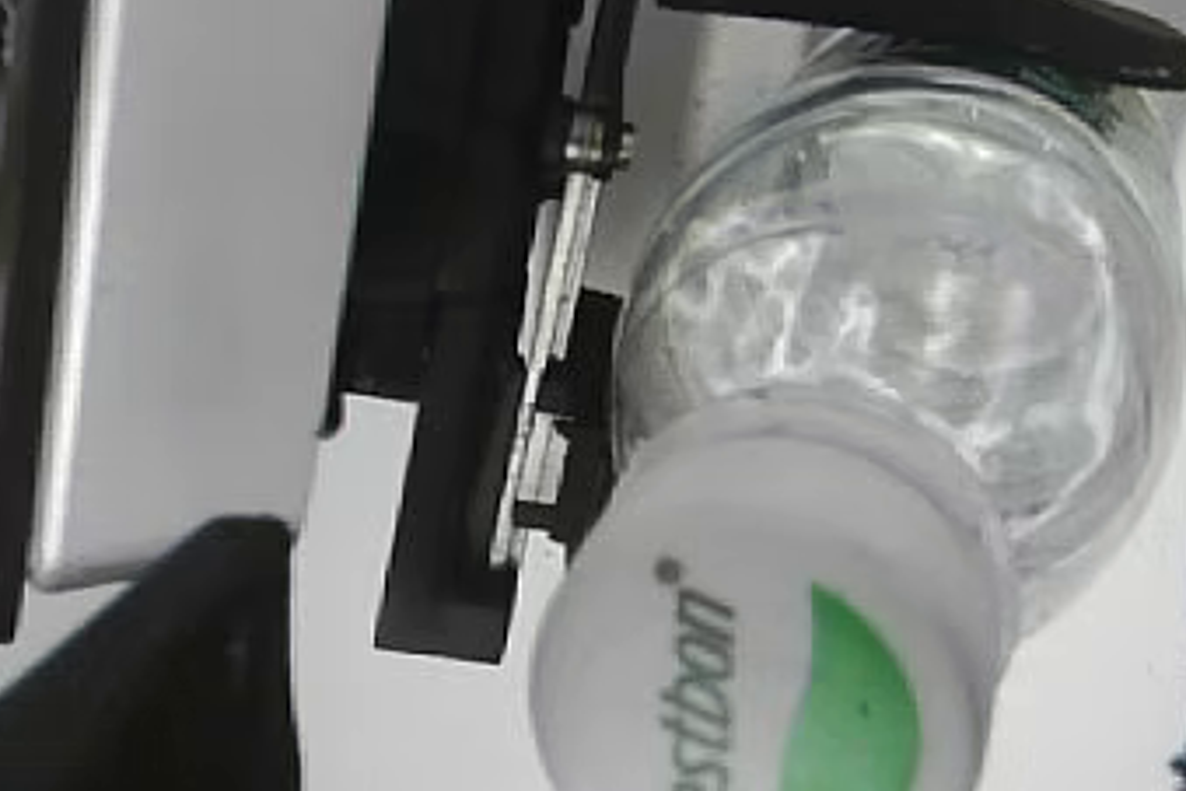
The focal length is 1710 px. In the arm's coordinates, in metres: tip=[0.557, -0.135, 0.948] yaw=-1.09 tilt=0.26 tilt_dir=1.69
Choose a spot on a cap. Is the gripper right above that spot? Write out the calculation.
Cap: at (764, 691)
Going straight down, the gripper lands at: (746, 643)
Offset right in the image ~ 0.004 m
Offset up in the image ~ 0.003 m
Image right, in the arm's axes = (cos(yaw), sin(yaw)) = (cos(-1.09), sin(-1.09)) = (0.462, -0.887)
Image up, in the arm's axes = (-sin(yaw), cos(yaw)) = (0.887, 0.462)
Move = offset right * image right + offset up * image up = 0.004 * (0.462, -0.887) + 0.003 * (0.887, 0.462) = (0.005, -0.002) m
Goal = tip + move = (0.557, -0.135) + (0.005, -0.002) = (0.562, -0.137) m
Length of the move = sqrt(0.005**2 + (-0.002)**2) = 0.005 m
Lined up (within 0.02 m)? 0.005 < 0.02, so yes
